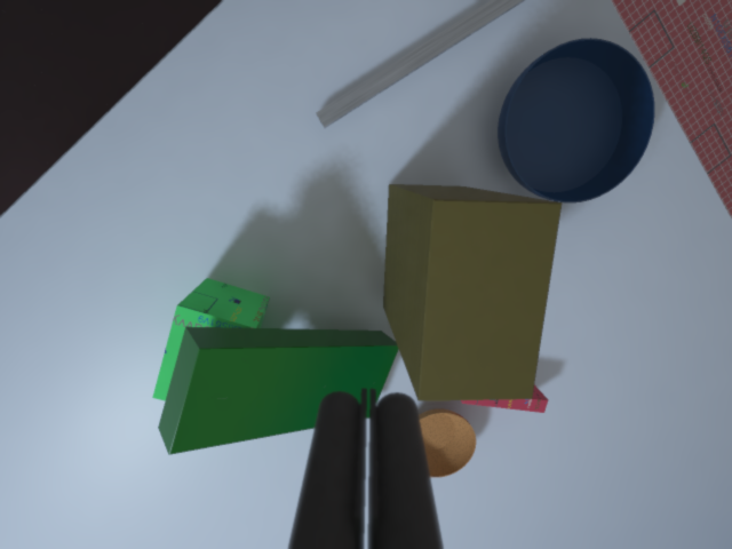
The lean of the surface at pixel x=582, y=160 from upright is 90°.
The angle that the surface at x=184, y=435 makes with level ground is 35°.
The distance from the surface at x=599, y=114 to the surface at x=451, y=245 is 0.279 metres.
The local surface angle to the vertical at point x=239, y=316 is 0°.
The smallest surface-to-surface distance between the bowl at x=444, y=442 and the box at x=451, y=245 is 0.111 metres.
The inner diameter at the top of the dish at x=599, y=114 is 0.137 metres.
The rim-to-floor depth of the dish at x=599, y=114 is 0.032 metres.
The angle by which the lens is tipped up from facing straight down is 16°.
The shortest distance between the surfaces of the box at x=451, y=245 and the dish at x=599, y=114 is 0.037 metres.
